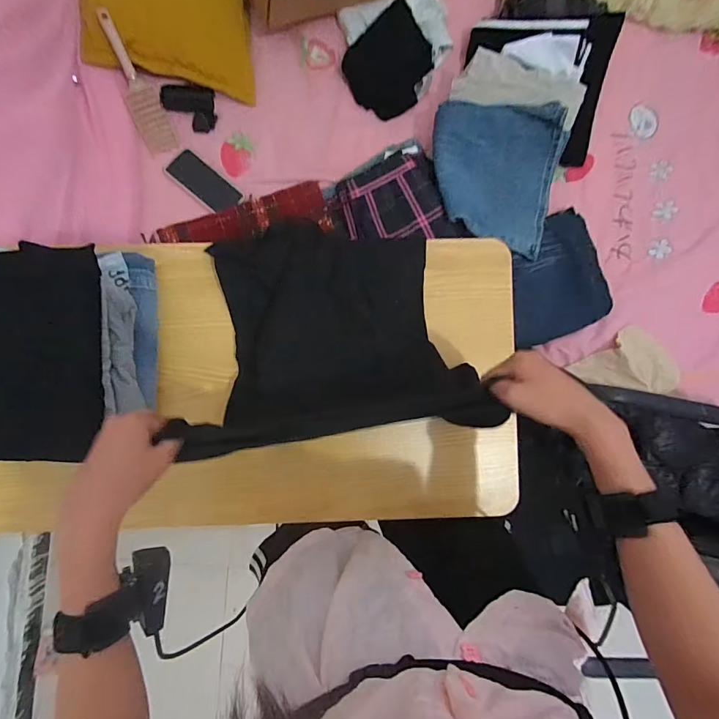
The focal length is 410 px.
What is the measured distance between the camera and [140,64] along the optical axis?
80.1 centimetres

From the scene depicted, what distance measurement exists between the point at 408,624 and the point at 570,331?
76.2 centimetres

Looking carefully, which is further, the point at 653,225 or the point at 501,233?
the point at 653,225

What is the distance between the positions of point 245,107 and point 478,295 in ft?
2.248

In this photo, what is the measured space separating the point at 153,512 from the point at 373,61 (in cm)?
96.2

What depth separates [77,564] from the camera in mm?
301

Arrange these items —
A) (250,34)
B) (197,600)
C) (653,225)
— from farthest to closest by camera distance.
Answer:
(653,225) → (250,34) → (197,600)

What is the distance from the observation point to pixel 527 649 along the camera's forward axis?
1.214ft

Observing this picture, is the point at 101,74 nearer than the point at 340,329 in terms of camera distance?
No

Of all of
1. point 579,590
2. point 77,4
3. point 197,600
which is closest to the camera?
point 579,590

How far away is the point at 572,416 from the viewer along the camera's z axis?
1.273 ft

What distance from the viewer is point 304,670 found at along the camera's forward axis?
356 mm

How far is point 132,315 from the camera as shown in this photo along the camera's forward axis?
0.491m

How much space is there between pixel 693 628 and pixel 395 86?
3.310 feet

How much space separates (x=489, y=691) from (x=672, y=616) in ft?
0.506

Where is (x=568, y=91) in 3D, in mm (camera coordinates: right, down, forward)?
(394, -511, 840)

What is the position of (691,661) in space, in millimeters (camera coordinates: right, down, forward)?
(240, 223, 309)

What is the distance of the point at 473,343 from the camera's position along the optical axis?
23.35 inches

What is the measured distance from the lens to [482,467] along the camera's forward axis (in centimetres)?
59.1

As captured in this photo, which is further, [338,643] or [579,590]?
[579,590]

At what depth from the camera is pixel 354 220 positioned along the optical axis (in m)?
0.838

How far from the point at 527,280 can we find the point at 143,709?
92.0cm

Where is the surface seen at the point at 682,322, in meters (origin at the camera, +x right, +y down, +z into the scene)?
(0.742, -0.081, 1.017)
